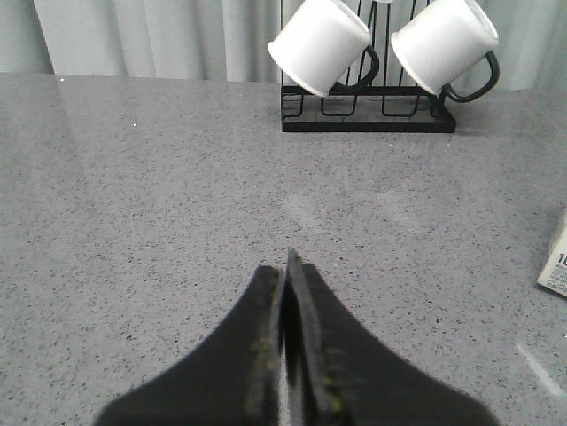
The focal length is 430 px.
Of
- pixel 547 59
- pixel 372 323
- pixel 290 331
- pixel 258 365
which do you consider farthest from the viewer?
pixel 547 59

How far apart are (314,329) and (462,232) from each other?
35.8 cm

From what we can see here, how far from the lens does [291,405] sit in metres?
0.097

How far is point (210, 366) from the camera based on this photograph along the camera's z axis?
0.226 ft

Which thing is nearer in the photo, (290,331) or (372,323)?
(290,331)

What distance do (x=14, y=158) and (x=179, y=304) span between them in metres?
0.320

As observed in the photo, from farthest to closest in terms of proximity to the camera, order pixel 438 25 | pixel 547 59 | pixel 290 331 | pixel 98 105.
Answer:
1. pixel 547 59
2. pixel 98 105
3. pixel 438 25
4. pixel 290 331

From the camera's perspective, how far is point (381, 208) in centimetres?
43.4

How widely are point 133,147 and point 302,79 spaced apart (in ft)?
0.729

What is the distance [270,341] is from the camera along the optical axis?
78 millimetres

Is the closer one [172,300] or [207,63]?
[172,300]

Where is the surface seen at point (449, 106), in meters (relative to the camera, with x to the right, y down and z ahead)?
(0.244, -0.129, 0.645)

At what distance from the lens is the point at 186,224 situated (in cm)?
41.0

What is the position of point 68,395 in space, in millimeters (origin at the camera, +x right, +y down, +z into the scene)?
(-133, 125, 271)

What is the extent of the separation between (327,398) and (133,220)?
1.259 feet

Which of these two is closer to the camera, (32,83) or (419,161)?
(419,161)

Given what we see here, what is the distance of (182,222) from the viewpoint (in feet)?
1.357

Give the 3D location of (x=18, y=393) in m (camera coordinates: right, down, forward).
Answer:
(-0.166, 0.124, 0.271)

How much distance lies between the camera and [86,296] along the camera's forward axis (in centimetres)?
33.7

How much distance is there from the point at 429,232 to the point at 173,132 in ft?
1.131

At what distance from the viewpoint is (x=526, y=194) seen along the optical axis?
454 millimetres

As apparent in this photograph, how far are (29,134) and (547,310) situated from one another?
59.3 centimetres

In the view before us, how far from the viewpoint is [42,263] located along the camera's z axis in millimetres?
367
